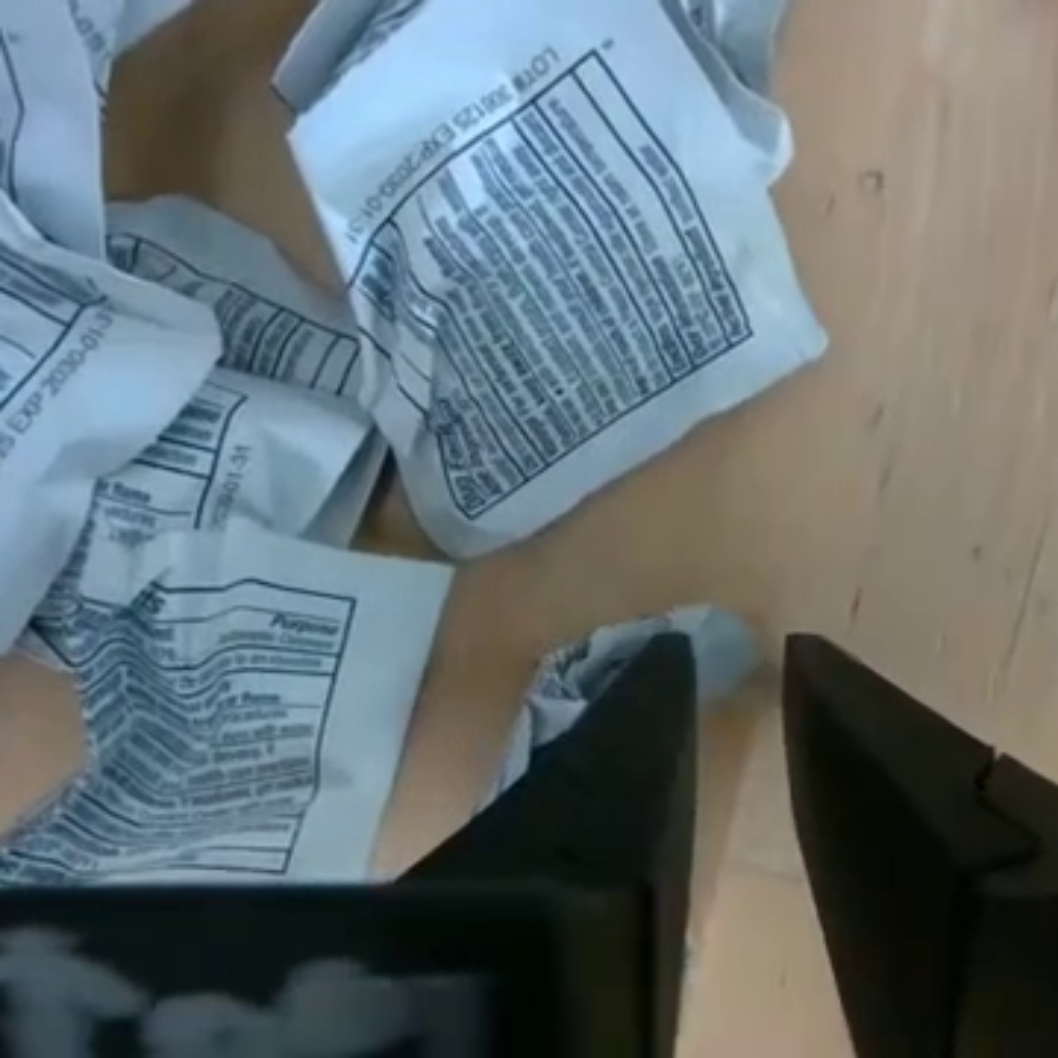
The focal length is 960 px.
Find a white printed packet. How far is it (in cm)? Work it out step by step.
Pixel: (251, 674)
Endpoints: (81, 686), (392, 774)
Span in the image = √((392 − 81)² + (774 − 686)²) = 323 px
Physical span ≈ 3.4 cm
Distance = focal length × physical span / span in the image = 960 × 3.4 / 323 = 10.1 cm
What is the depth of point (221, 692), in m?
0.095
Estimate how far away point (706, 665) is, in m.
0.111
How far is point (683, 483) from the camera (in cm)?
10.9
